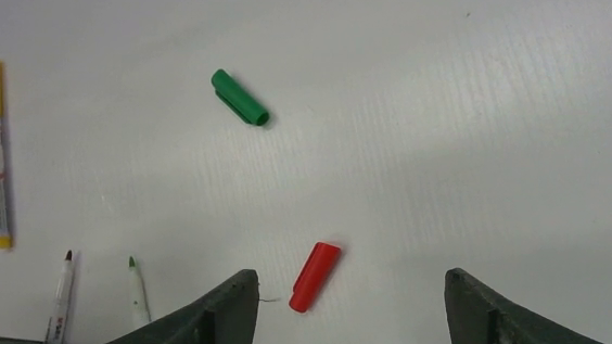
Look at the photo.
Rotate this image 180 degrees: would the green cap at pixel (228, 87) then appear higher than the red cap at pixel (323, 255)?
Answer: No
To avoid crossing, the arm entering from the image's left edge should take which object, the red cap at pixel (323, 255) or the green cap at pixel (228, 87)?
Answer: The green cap
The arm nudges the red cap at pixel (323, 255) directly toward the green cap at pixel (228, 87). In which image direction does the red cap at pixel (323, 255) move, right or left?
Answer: Left
